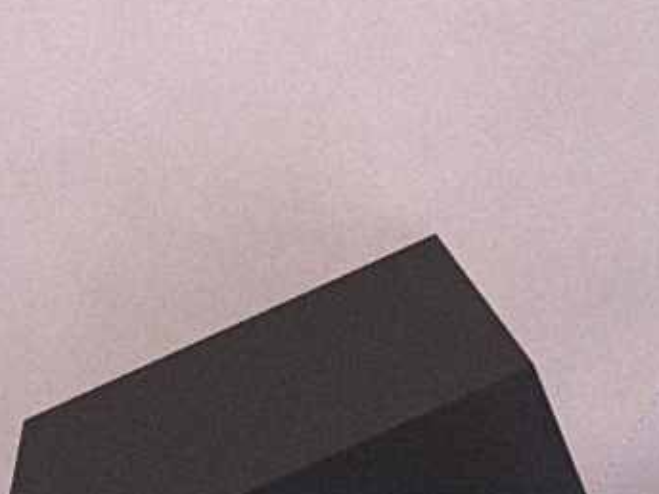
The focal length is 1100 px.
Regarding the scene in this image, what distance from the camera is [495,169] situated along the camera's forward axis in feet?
0.493

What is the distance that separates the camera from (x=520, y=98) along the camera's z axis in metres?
0.147

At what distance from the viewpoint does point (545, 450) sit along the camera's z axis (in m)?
0.120

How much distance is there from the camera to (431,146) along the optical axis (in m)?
0.148

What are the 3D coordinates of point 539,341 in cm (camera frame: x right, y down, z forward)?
(3.0, 1.3, 16.1)

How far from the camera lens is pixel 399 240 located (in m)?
0.152

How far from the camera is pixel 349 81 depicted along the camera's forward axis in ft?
0.468

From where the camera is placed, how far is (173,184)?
0.143 m

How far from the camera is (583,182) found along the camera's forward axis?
0.153 metres
